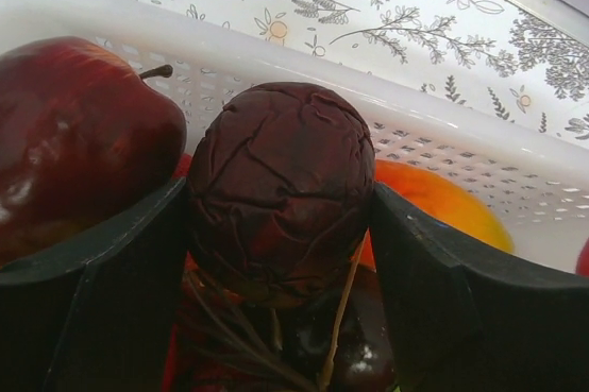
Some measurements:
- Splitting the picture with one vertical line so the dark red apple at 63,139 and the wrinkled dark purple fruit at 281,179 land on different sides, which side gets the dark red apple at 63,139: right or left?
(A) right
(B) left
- (B)
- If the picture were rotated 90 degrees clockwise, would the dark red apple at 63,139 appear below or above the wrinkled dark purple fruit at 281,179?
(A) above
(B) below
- (A)
